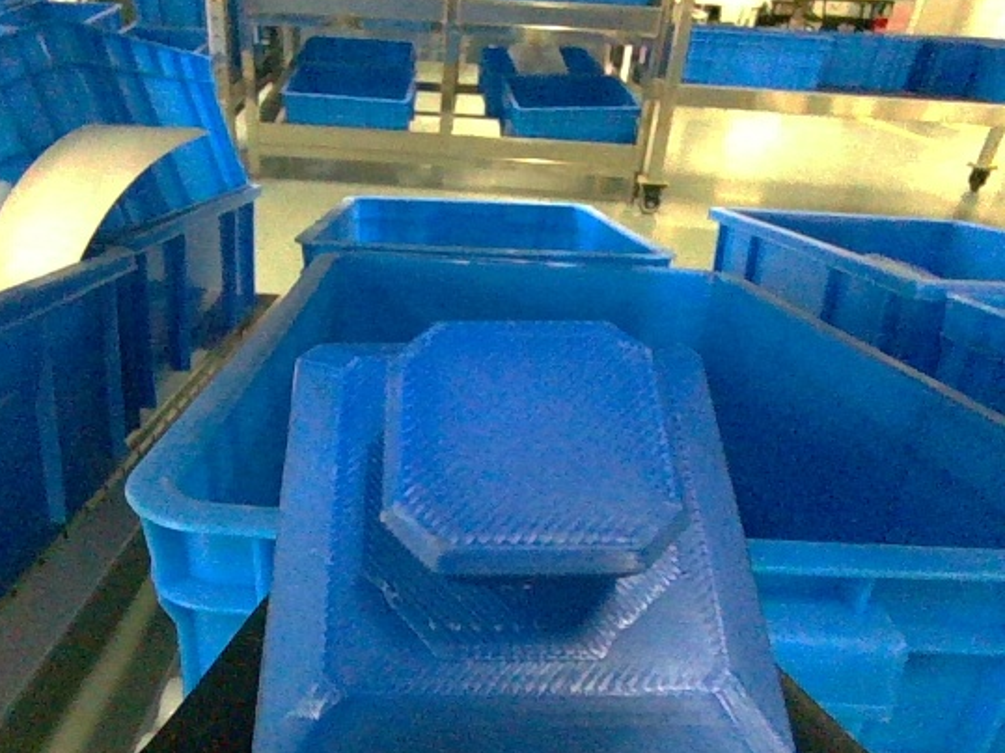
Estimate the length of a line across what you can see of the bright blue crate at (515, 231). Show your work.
Actual size ≈ 33.6 cm
Edge pixels: (304, 231), (631, 231)
Size in pixels = 631 − 304 = 327 px
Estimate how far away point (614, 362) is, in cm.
7.0
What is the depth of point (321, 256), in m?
0.572
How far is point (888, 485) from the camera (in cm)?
36.0
